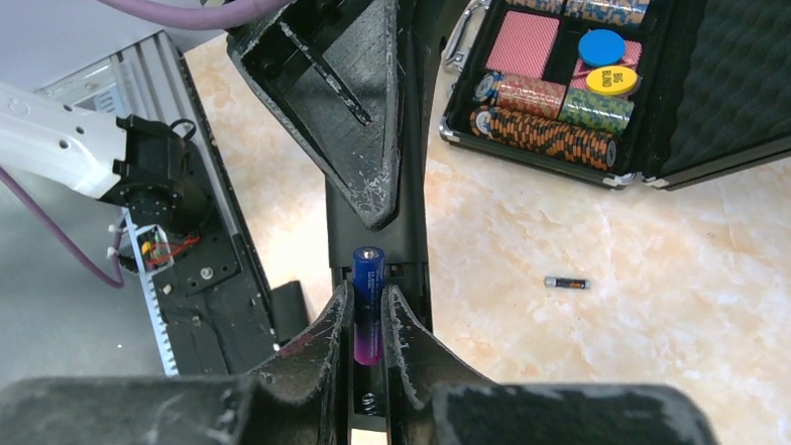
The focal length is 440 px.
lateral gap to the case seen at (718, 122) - right 306mm
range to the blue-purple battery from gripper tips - 14mm
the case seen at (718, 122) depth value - 385mm
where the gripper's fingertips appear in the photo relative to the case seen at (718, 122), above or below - below
